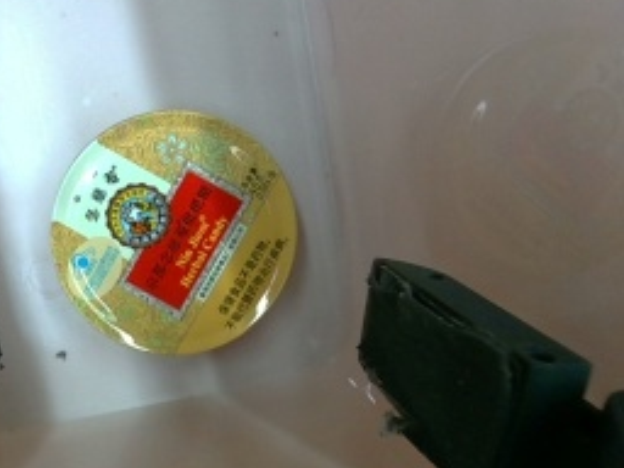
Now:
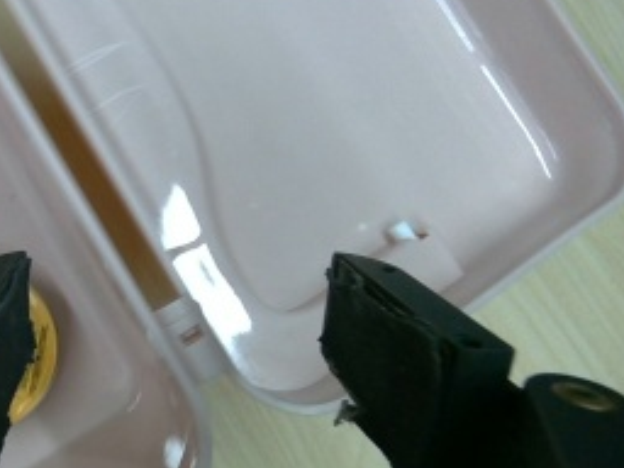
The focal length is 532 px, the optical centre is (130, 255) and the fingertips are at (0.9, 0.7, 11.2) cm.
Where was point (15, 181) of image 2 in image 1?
[288, 12]
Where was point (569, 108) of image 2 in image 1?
out of view
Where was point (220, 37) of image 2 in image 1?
out of view
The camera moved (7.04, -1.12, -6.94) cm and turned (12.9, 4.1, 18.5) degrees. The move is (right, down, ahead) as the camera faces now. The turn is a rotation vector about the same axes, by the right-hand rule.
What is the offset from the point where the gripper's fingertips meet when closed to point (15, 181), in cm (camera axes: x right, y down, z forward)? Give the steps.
Same point in image 1: (288, 12)
Lens distortion: small
Corrected for the turn = (288, 12) rotated by (-12.9, -4.1, -18.5) degrees = (178, 118)
Shift in x = 178 − 15 = 163 px
Pixels from centre = 178 − 130 = 48 px
Depth = (focal length × move right − pixels from centre × move ahead) ÷ shift = (532 × 7.04 − 48 × (-6.94)) ÷ 163 = (3745.28 − (-333.12)) ÷ 163 = 4078.4 ÷ 163 = 25.0 cm
Right of the camera = (x − centre x) × depth ÷ focal length = (15 − 130) × 25.0 ÷ 532 = -5.4 cm
Down from the camera = (y − centre y) × depth ÷ focal length = (181 − 255) × 25.0 ÷ 532 = -3.5 cm
Offset = (right, down, depth) − fingertips = (-5.4, -3.5, 25.0) − (0.9, 0.7, 11.2) = (-6.3, -4.2, 13.8) cm
Would the fingertips close on that exact spot? no
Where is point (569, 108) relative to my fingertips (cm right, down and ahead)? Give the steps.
Same point in image 1: out of view, so can't triangulate
Estimated depth ≈ 17.4 cm
Right of the camera ≈ 14.5 cm
Down from the camera ≈ -4.9 cm
Offset = (right, down, depth) − fingertips = (14.5, -4.9, 17.4) − (0.9, 0.7, 11.2) = (13.6, -5.6, 6.2) cm
Would the fingertips close on that exact spot? no
